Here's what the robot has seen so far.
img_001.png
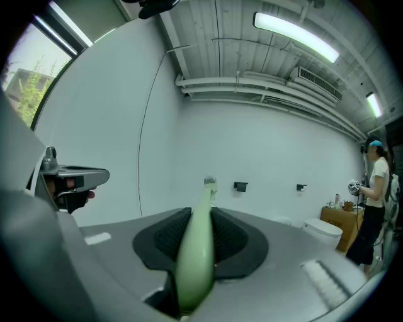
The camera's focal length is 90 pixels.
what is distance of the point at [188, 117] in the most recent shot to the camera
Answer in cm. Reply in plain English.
Somewhere near 166 centimeters.

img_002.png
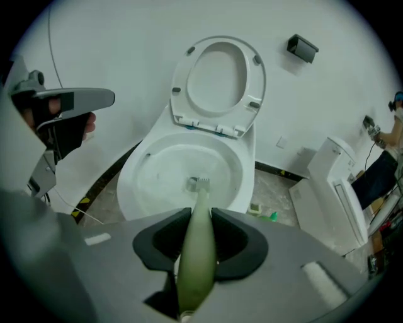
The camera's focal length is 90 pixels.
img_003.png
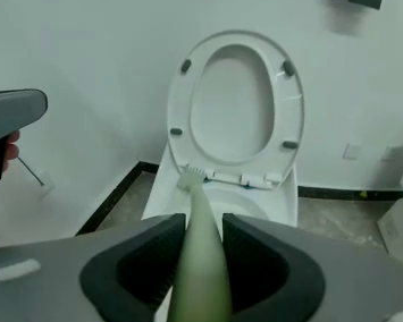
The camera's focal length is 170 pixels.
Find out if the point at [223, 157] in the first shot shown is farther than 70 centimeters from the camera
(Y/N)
Y

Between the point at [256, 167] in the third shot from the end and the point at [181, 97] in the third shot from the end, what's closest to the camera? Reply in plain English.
Should be the point at [256, 167] in the third shot from the end.

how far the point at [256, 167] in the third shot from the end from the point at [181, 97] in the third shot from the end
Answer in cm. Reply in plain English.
About 188 centimeters, straight-line.

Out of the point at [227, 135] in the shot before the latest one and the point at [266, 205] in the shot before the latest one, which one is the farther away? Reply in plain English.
That's the point at [266, 205] in the shot before the latest one.

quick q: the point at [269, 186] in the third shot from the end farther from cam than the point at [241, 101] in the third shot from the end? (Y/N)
N

